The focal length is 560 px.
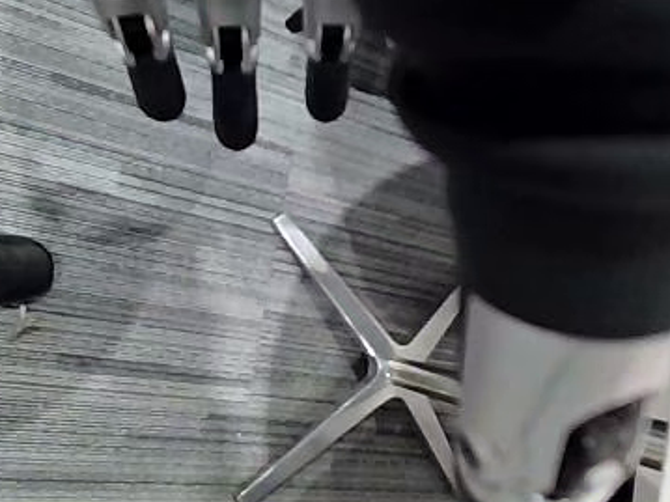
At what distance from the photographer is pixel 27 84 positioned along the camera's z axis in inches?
20.31

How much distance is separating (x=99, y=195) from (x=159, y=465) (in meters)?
0.286

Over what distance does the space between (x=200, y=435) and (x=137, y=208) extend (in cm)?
25.2

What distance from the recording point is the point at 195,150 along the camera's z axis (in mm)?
600

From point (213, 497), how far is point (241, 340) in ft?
0.555

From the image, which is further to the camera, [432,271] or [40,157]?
[432,271]

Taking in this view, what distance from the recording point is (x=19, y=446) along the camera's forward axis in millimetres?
517

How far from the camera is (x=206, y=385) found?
60.4 cm

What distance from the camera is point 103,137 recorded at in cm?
55.2

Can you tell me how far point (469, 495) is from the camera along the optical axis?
0.262ft

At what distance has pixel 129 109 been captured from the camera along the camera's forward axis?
56.4cm

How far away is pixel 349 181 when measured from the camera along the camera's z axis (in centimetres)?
69.4

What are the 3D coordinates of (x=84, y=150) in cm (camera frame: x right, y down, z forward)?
(-24.8, -10.1, 54.2)

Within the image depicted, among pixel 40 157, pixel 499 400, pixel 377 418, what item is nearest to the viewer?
pixel 499 400

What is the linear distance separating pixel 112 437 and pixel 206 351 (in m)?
0.125

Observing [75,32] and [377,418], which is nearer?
[75,32]

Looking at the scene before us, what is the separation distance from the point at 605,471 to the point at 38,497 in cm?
59.4

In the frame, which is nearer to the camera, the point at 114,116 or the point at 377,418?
the point at 114,116

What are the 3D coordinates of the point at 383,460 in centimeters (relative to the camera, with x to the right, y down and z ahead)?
(5.8, 25.5, 70.9)

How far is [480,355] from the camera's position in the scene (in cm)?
6.7

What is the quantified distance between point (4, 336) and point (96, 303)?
0.086 m

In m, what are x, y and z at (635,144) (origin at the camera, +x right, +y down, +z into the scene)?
(0.023, -0.008, 0.046)

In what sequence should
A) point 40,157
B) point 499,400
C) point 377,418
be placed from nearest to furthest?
point 499,400 < point 40,157 < point 377,418
